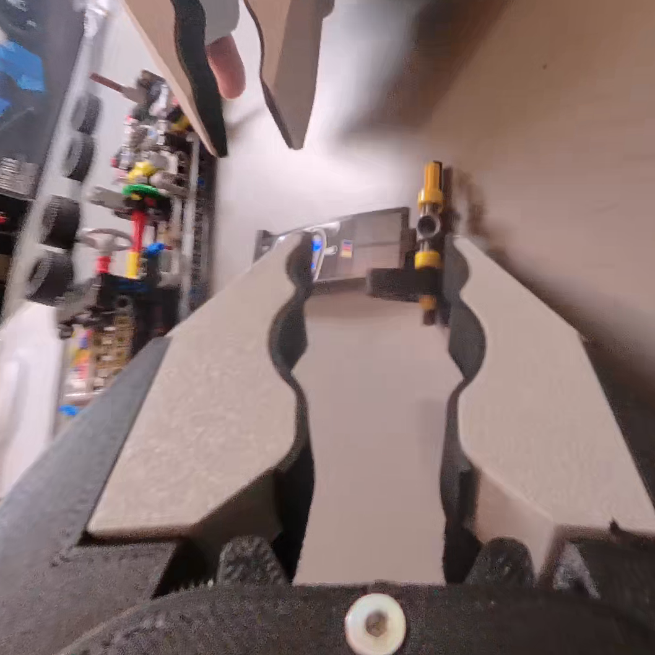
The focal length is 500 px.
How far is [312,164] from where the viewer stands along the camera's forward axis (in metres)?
0.220

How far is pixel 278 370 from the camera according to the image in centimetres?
9.1

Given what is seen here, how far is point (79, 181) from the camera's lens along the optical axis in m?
0.458

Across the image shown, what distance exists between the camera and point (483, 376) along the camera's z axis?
3.32 inches

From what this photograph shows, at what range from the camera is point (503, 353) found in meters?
0.088

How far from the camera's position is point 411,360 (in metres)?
0.166

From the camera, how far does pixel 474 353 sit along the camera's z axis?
9.7 centimetres

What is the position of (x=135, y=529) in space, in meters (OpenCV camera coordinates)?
(-0.023, 0.025, 0.068)

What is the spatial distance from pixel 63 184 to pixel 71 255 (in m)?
0.109

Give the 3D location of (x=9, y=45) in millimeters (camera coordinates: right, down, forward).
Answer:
(-315, -288, 517)

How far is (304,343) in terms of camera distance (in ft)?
0.386

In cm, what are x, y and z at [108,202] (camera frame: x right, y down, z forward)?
(-11.6, -7.0, 28.0)

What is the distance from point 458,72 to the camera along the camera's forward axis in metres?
0.166
